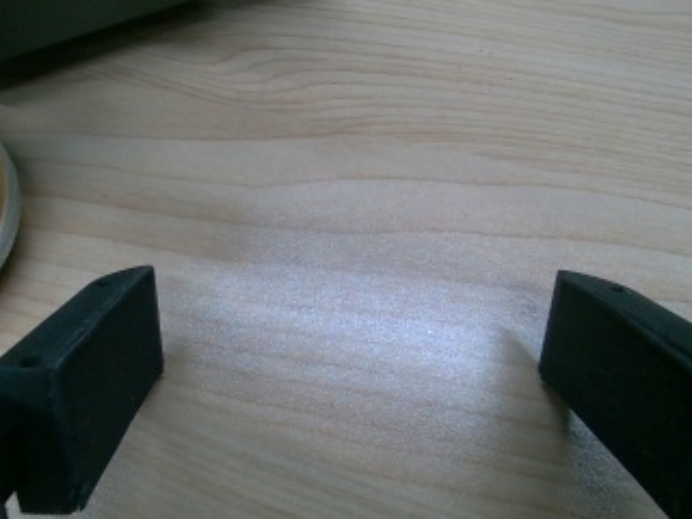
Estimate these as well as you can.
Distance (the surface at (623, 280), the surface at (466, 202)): 3.3 centimeters
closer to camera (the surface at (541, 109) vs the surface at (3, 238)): The surface at (3, 238)
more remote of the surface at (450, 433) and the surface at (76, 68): The surface at (76, 68)
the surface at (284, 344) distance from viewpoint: 8.1 centimeters
